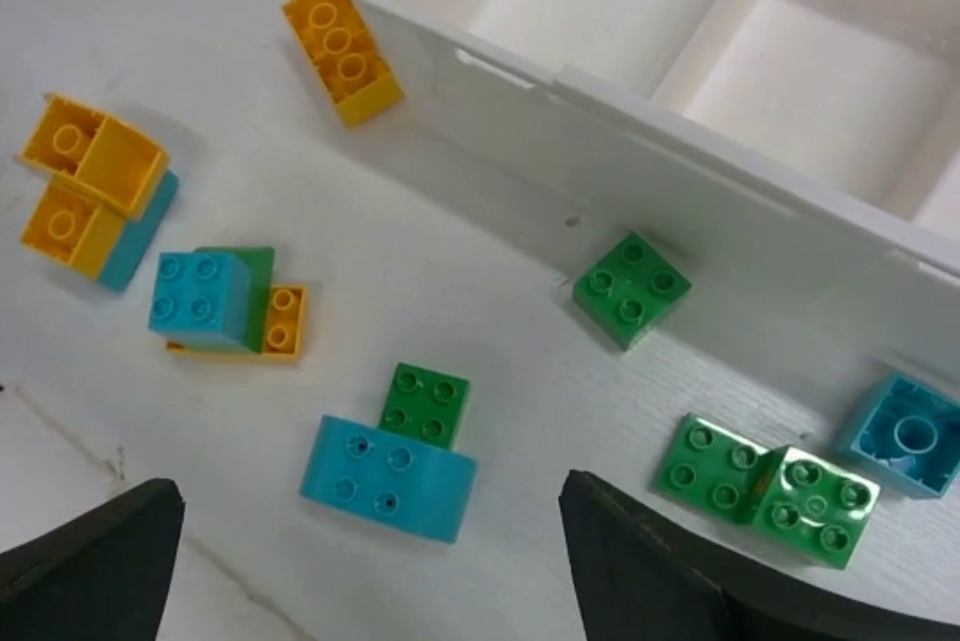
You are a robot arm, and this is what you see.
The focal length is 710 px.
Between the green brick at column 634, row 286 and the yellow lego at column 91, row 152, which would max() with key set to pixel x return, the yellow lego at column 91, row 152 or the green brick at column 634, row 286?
The green brick

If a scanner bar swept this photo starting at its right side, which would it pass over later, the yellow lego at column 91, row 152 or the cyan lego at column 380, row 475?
The yellow lego

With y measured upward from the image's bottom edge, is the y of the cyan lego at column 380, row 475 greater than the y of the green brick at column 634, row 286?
No

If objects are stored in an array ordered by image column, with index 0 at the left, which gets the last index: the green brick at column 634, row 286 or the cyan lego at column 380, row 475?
The green brick

